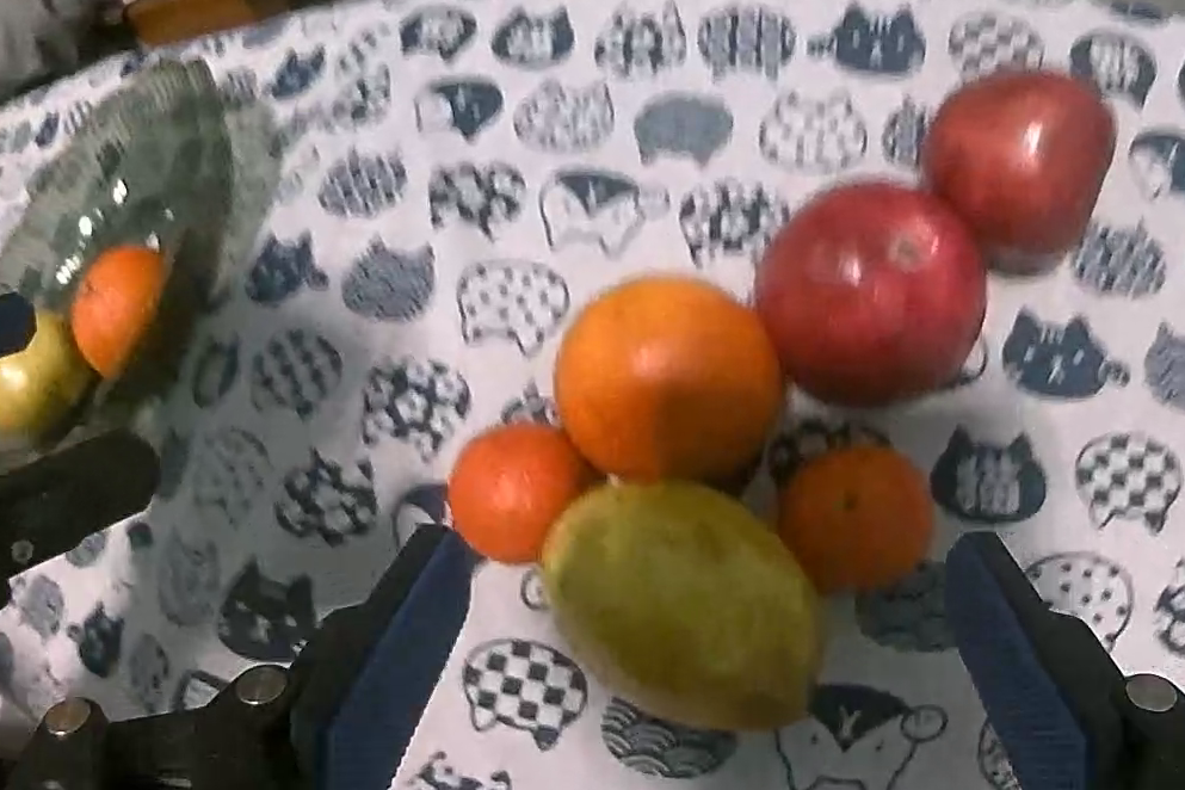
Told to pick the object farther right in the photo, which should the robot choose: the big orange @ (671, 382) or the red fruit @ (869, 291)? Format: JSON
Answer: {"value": "the red fruit"}
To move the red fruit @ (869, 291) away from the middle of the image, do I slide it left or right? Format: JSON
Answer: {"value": "right"}
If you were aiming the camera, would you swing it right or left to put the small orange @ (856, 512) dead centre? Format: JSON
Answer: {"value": "right"}
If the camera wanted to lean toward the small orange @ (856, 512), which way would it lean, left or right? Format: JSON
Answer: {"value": "right"}
